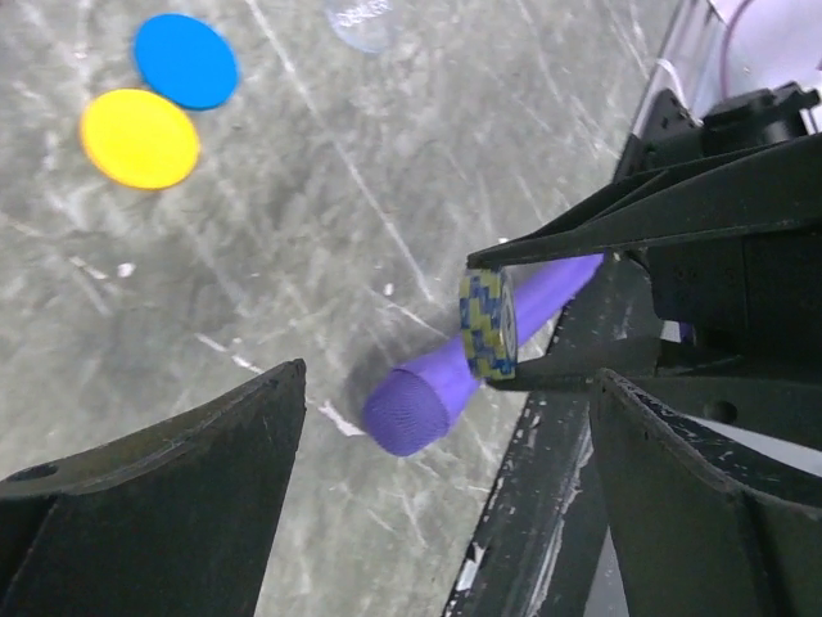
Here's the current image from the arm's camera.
Quick one: fingertip distance to the yellow disc at column 139, row 135, in centimeters?

22.2 centimeters.

Quick one: fingertip distance to the blue disc at column 184, row 57, in centimeters?

24.9 centimeters.

